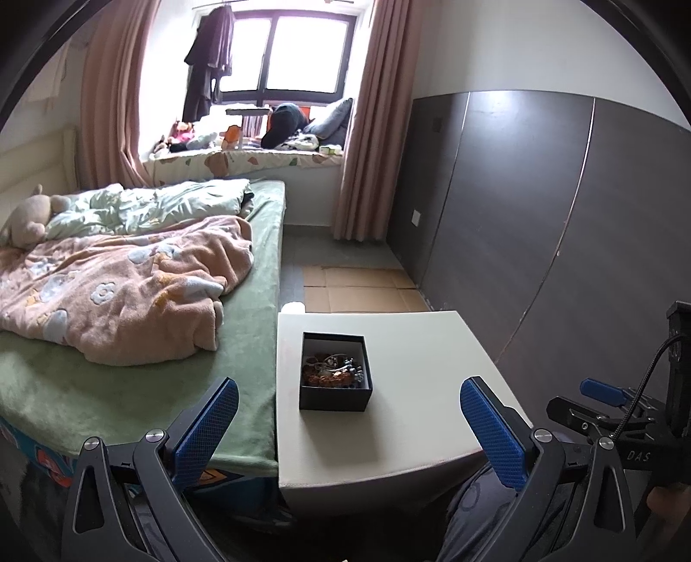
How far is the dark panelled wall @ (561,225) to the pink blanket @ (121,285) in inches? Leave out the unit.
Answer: 45.4
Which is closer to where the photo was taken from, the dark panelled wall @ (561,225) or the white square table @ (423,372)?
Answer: white square table
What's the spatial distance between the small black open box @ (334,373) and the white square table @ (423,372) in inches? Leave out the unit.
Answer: 6.8
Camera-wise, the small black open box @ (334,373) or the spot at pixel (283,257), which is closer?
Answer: small black open box @ (334,373)
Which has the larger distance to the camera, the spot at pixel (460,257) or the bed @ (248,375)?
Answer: spot at pixel (460,257)
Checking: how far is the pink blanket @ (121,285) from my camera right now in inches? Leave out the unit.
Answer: 15.8
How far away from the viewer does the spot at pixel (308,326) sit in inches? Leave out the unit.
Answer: 20.8
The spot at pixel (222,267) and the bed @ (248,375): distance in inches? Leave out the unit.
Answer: 11.7
